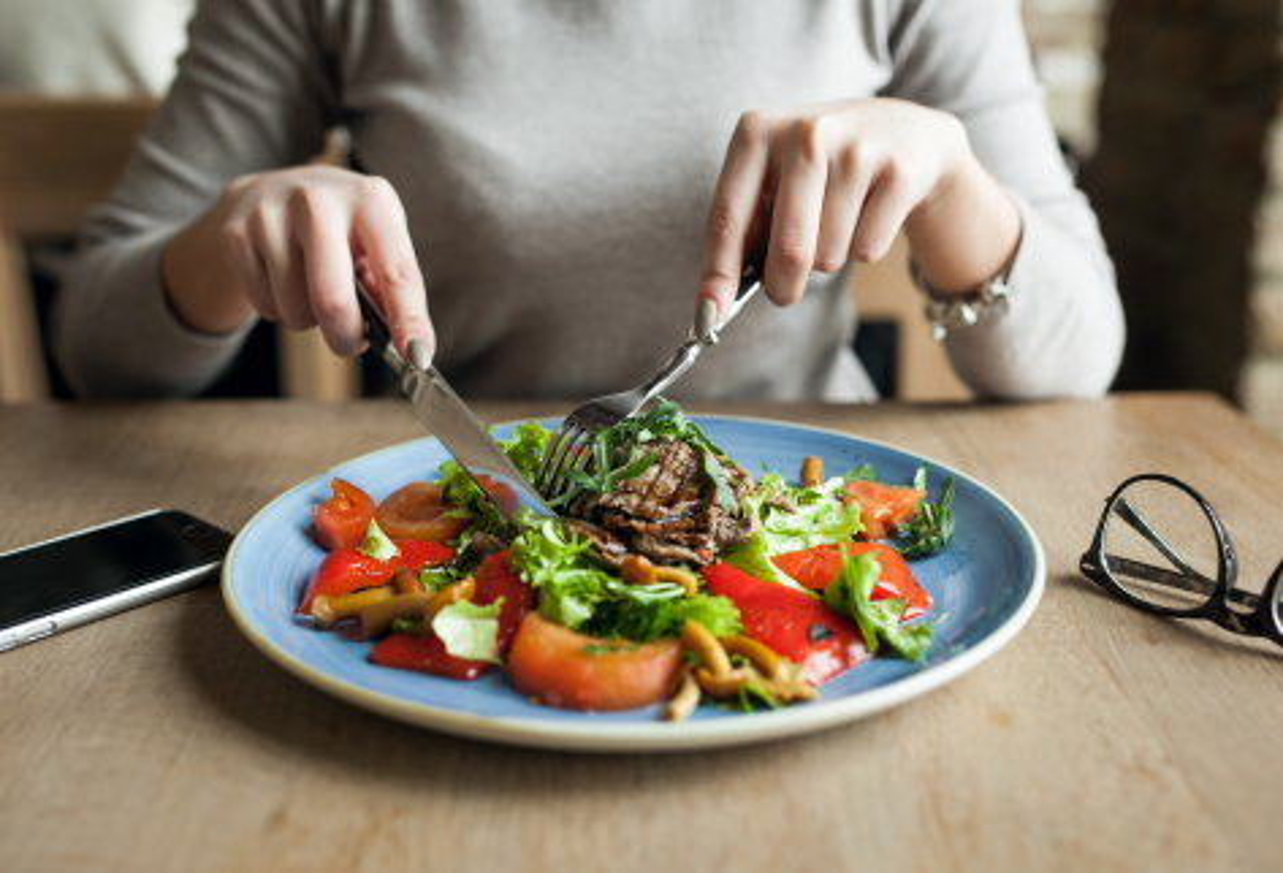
Out of the red tomato wedge located at (589, 668) and the knife located at (451, 416), which is closer in?
That's the red tomato wedge.
I'm trying to figure out how much farther back the fork located at (638, 397) is than the red bell pepper slice located at (790, 624). Any idea?
Something like 11cm.
How far is the red tomato wedge located at (589, 668) away from the knife located at (451, 416)?
I get 14cm.
Let me know the depth of the sliced beef located at (671, 508).
Depth: 52cm.
